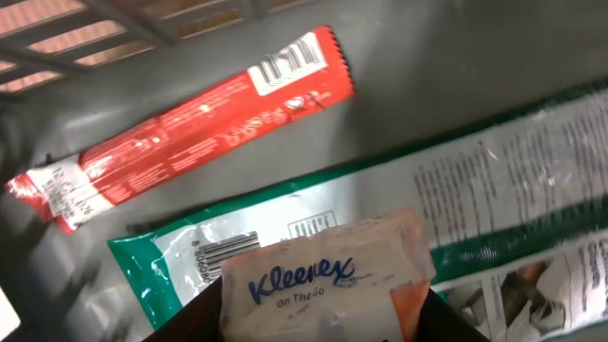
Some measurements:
Input: 100 mm — is the surface at (486, 21) closer than that to the camera? Return a boolean.
Output: false
Input: What's the camera's distance to the surface at (525, 285) in mm?
Output: 178 mm
Input: Roughly how far is the surface at (414, 331) from the surface at (391, 21) in the actual scene in mm?
Output: 131 mm
Input: Is it the surface at (110, 169) or the surface at (414, 331) that's closer to the camera?
Output: the surface at (414, 331)
Input: Need depth of the surface at (146, 166) from the camera. [mm]
Output: 157 mm
Input: Say how far the surface at (193, 291) is from the surface at (486, 21). [mm]
Output: 190 mm
